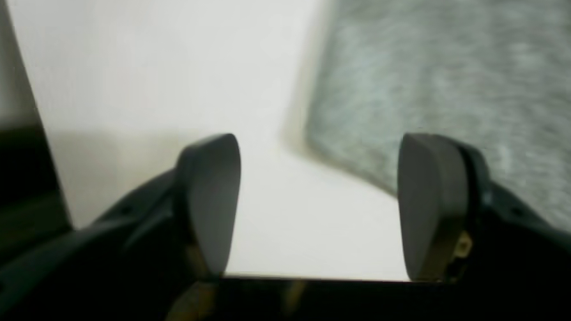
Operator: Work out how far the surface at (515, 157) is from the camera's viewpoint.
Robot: 17.6 centimeters
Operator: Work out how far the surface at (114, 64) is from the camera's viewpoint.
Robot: 26.4 centimeters
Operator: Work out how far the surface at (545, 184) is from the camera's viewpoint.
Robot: 17.3 centimeters
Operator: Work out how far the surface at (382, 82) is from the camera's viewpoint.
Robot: 19.6 centimeters
